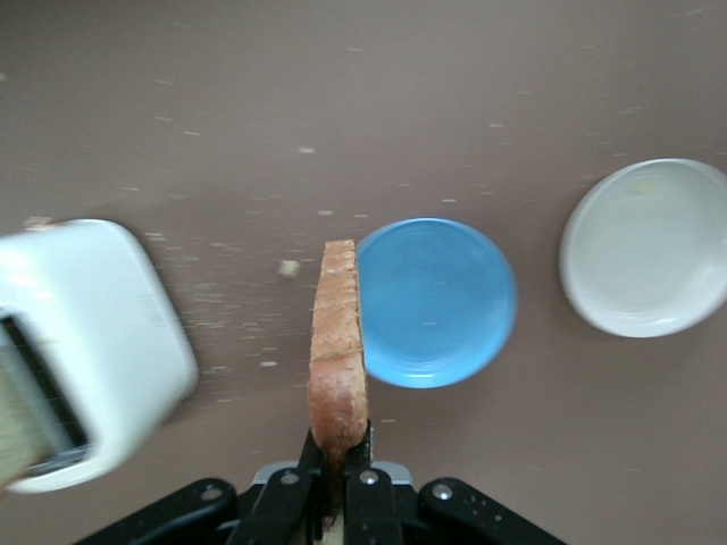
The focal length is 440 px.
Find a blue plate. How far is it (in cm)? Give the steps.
Pixel: (435, 278)
Endpoints: (433, 218), (443, 385)
Size in pixels = √((443 − 433)² + (385 − 218)²) = 167 px
True size ≈ 19.5 cm
Depth = focal length × true size / size in pixels = 440 × 19.5 / 167 = 51.4 cm
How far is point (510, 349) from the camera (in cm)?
52.8
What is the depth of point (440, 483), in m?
0.110
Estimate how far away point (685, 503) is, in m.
0.578
